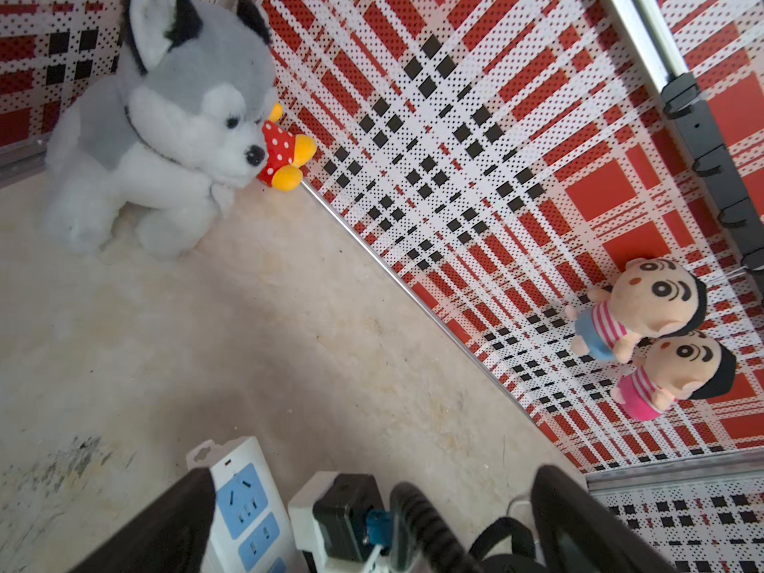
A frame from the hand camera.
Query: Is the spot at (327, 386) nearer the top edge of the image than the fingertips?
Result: Yes.
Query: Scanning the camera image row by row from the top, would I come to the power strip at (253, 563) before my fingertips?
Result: No.
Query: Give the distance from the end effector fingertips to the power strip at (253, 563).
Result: 7.9 inches.
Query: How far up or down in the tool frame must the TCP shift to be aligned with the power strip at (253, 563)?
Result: 6.8 inches down.
